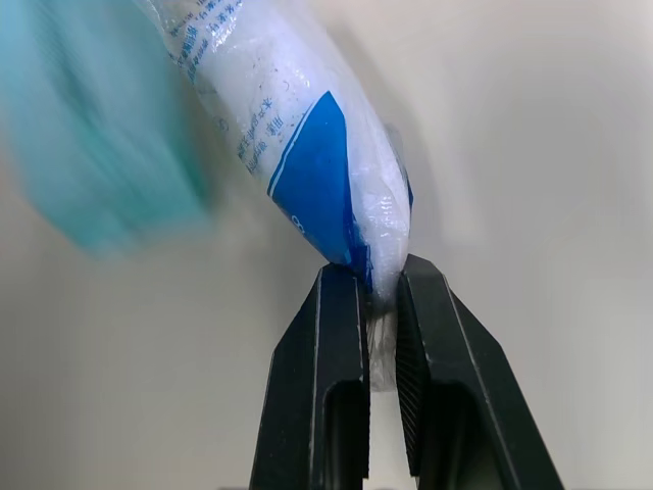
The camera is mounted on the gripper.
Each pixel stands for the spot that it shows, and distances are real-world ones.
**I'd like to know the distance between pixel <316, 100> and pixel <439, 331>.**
52 mm

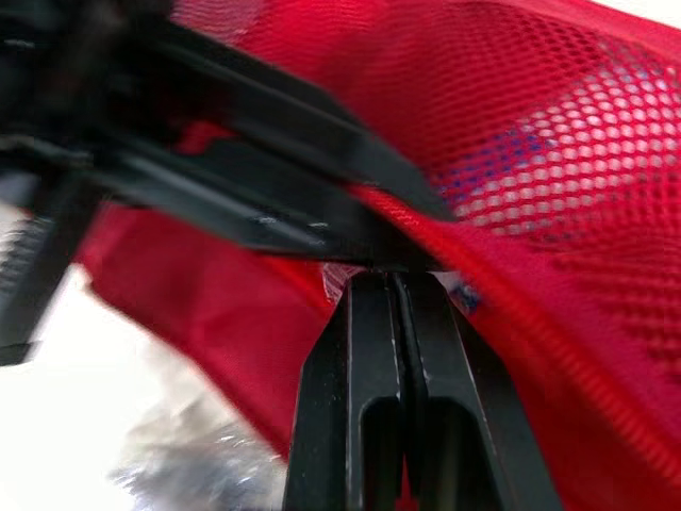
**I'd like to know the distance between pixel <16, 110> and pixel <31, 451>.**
112 mm

